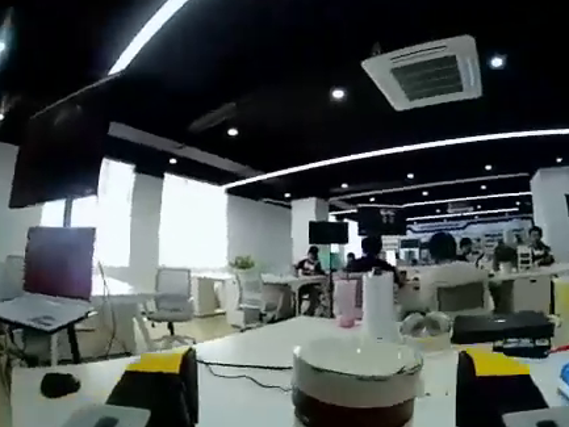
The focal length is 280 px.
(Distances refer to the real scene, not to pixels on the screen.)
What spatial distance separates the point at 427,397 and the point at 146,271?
4.608 m

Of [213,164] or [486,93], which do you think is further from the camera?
[213,164]

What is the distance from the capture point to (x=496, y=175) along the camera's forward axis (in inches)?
162.01

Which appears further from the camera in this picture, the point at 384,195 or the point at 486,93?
the point at 384,195

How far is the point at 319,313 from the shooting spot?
3.753m

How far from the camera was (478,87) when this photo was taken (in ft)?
6.462

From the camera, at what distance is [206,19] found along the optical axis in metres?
1.941

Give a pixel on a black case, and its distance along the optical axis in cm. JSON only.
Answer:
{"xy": [498, 329], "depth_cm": 55.2}

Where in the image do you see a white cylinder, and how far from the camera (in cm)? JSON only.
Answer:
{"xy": [377, 304], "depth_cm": 75.9}

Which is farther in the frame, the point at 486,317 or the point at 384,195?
the point at 384,195

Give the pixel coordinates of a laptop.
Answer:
(41, 309)

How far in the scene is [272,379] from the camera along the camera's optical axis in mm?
524

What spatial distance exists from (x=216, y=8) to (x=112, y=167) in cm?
323.7

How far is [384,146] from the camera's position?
4.019m

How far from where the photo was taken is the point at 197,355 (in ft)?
2.167

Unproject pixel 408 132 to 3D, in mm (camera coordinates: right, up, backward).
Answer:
(1726, 1194, -3574)

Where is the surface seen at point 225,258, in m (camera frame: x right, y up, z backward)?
(-1.195, -0.876, -5.443)

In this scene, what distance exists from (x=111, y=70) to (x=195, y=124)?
1.866 metres

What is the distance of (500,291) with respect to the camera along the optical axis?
6.708ft

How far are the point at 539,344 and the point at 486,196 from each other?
504.1 cm
